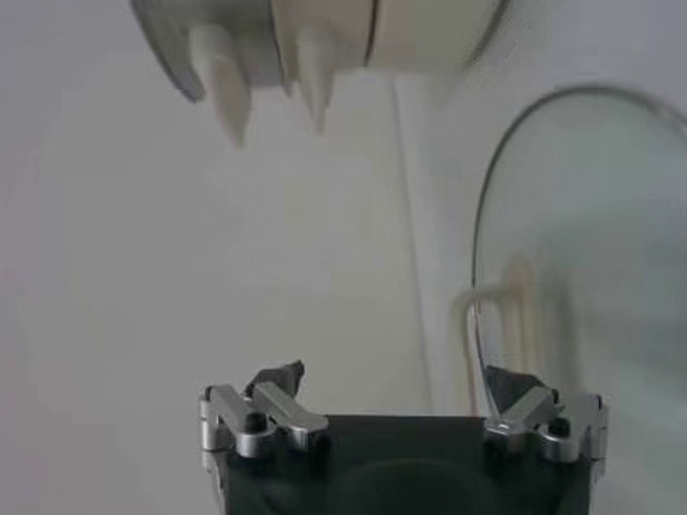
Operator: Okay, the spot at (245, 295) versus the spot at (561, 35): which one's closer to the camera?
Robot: spot at (561, 35)
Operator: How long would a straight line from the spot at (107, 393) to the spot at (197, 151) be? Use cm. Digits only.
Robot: 34.0
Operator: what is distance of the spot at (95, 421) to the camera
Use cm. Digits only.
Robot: 62.2
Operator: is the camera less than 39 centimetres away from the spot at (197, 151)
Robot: Nope.
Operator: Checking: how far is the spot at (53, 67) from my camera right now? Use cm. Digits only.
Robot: 61.7
